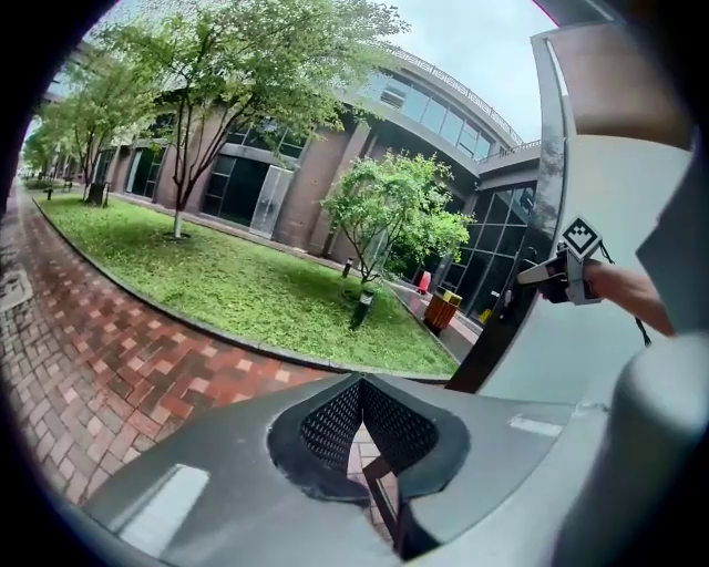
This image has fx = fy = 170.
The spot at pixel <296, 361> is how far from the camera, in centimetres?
121.9 cm, roughly.
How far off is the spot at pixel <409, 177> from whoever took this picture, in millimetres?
The camera is 2008 mm from the spot at pixel <409, 177>.
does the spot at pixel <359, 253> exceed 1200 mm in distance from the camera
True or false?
True.
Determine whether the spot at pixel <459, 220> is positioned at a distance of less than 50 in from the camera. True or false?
False.
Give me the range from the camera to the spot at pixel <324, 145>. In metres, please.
About 4.692 m from the camera.
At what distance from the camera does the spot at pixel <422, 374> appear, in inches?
Estimated at 60.4 in.
